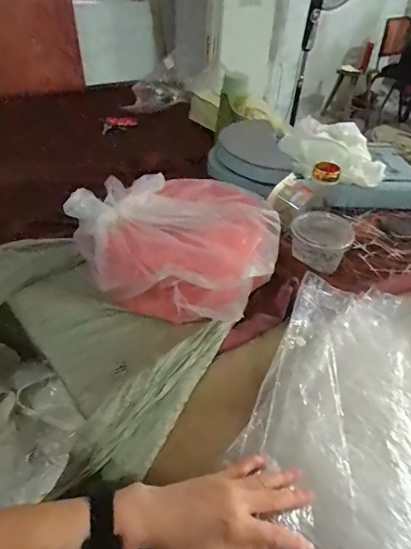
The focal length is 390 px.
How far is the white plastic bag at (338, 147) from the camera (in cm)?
94.7
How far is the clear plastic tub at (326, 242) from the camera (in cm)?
75.1
